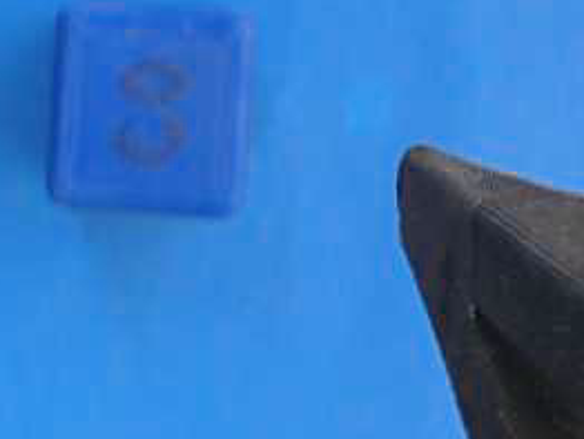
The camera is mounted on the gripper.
I'm about to grab the blue block. How wide is it? [cm] Leave out the unit. 3.7
